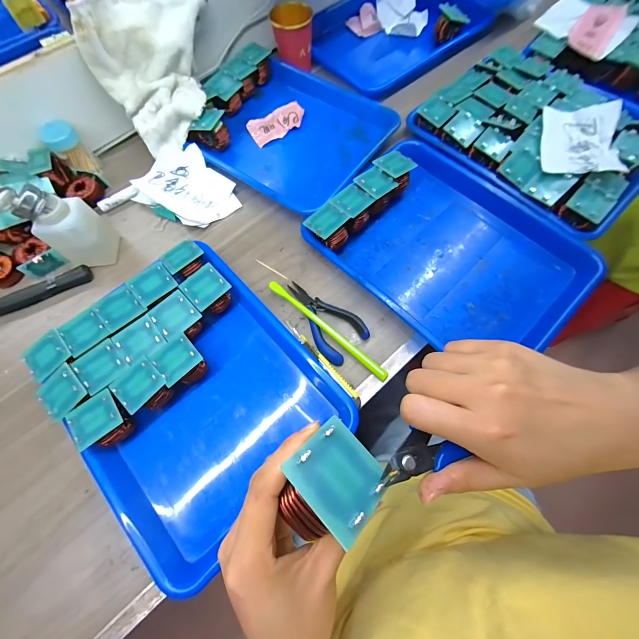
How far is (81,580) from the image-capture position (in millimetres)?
306

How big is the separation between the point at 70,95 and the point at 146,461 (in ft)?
1.748

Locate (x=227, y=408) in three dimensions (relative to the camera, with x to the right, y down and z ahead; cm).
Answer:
(-10.9, 10.6, 35.8)

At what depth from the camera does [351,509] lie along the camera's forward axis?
144mm

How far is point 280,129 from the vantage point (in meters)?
0.524

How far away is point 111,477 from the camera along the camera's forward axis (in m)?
0.320

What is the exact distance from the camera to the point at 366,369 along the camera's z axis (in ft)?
1.198

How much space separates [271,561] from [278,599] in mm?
18

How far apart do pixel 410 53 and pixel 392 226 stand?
46.0cm

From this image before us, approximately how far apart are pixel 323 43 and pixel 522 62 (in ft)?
1.241

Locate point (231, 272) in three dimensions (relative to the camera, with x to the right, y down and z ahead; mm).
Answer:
(-116, -61, 397)

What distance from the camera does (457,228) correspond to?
17.29 inches

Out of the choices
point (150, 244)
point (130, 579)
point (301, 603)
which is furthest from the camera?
point (150, 244)

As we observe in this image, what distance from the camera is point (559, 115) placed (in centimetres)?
44.2

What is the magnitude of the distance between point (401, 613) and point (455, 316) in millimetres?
299

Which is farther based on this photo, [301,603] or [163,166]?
[163,166]

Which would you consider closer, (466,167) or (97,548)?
(97,548)

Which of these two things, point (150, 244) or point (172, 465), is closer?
point (172, 465)

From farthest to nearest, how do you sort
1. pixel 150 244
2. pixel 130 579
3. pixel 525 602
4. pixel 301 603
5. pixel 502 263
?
pixel 150 244 > pixel 502 263 > pixel 130 579 > pixel 525 602 > pixel 301 603

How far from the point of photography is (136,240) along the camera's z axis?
0.466 metres

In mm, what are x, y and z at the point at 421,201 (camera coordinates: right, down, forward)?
(157, -181, 460)

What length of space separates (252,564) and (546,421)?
0.157m

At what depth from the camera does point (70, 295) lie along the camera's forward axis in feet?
1.416
